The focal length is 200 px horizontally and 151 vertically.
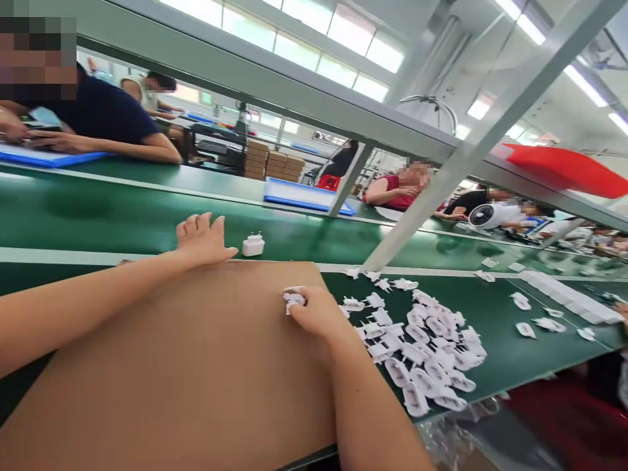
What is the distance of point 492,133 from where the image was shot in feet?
1.072

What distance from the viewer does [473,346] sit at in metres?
0.405

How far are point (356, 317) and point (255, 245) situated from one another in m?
0.317

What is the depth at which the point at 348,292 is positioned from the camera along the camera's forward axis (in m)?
0.482

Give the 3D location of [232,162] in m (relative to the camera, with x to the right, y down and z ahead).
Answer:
(-1.284, -1.527, 3.380)

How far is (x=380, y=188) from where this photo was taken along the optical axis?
140.9 cm

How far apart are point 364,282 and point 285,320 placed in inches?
9.84

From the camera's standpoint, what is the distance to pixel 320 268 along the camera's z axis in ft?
1.776

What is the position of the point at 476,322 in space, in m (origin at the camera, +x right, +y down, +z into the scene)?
(0.497, 0.353, 0.583)

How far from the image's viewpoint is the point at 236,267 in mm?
485

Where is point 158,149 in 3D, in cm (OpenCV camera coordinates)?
(-66.6, -49.0, 94.6)

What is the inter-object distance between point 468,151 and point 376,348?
1.659 feet

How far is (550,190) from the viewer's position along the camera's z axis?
55.9cm

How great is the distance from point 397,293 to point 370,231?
67.0 centimetres

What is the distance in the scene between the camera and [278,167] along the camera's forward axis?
3.208 m

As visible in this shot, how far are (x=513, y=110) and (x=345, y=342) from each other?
0.524m

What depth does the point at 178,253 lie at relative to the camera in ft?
1.201
